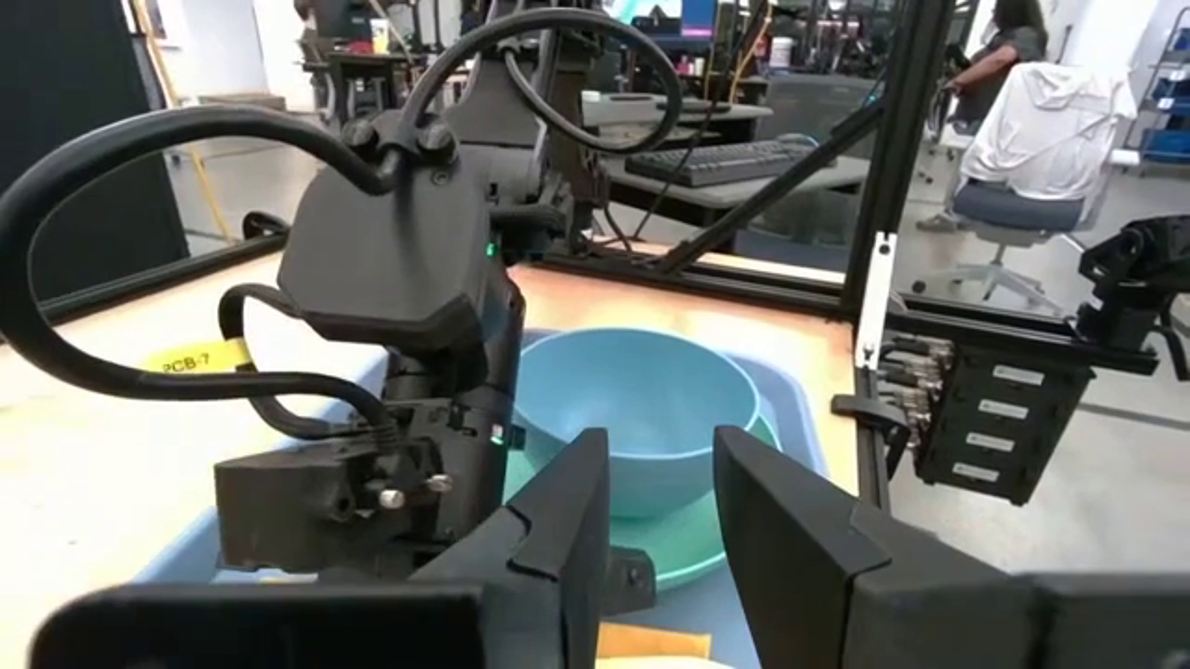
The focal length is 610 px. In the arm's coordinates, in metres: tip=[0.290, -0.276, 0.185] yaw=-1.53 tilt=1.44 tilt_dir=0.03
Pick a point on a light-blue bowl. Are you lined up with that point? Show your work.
Light-blue bowl: pixel (634, 419)
Going straight down, the gripper lands: below the image
Error right in the image ≈ 0.026 m
Error up in the image ≈ 0.234 m
Image right, in the arm's axes = (cos(yaw), sin(yaw)) = (cos(-1.53), sin(-1.53)) = (0.041, -0.999)
Image up, in the arm's axes = (-sin(yaw), cos(yaw)) = (0.999, 0.041)
Move = error right × image right + error up × image up = 0.026 × (0.041, -0.999) + 0.234 × (0.999, 0.041) = (0.235, -0.016) m
New position = tip + move = (0.290, -0.276) + (0.235, -0.016) = (0.525, -0.292) m
Length of the move = √(0.235² + (-0.016)²) = 0.236 m
Lined up (within 0.02 m)? 0.236 ≥ 0.02, so no
